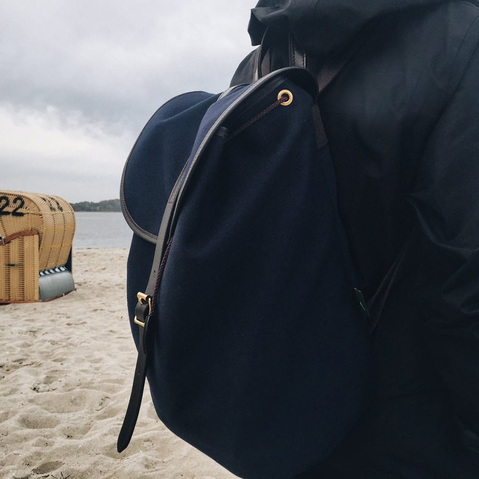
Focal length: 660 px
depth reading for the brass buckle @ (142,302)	78.6 cm
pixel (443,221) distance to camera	73.1 cm
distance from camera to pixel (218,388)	73.8 cm
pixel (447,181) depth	72.1 cm
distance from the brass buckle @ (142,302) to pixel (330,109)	32.0 cm
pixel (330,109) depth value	77.6 cm
